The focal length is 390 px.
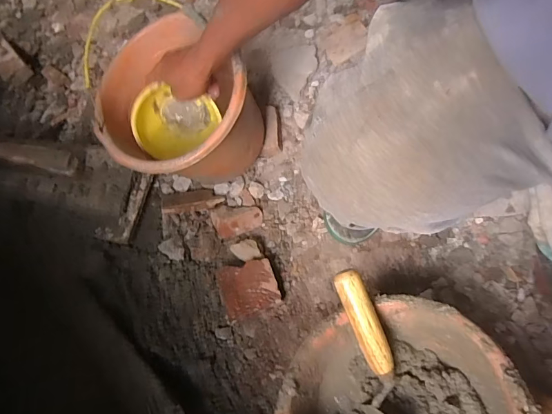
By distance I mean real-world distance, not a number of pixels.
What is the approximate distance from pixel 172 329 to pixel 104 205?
245 millimetres

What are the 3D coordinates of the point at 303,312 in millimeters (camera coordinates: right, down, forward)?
(44, 168, 625)

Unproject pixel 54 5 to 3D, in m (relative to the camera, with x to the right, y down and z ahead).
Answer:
(-0.512, -0.466, 0.900)

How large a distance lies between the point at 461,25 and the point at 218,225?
0.496m

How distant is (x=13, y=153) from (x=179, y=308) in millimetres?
379

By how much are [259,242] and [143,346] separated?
24.5 cm

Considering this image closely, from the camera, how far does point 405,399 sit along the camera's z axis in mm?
458

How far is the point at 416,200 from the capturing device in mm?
253

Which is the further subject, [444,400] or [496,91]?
[444,400]

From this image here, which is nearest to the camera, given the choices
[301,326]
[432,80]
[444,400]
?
[432,80]

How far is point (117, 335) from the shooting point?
600 millimetres

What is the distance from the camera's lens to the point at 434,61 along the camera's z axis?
248 mm

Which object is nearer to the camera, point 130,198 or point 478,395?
point 478,395

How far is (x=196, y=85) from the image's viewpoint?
52.6 centimetres

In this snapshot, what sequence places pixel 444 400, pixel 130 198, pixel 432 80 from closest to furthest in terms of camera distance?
pixel 432 80 → pixel 444 400 → pixel 130 198

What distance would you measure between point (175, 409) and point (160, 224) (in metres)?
0.315

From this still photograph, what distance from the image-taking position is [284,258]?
66.3cm

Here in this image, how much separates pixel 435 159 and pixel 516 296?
457mm

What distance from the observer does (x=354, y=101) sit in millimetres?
263

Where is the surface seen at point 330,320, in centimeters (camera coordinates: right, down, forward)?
(6.7, 13.9, 48.0)

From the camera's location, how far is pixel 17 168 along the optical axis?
69.2cm

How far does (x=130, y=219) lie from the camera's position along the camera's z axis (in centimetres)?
67.8
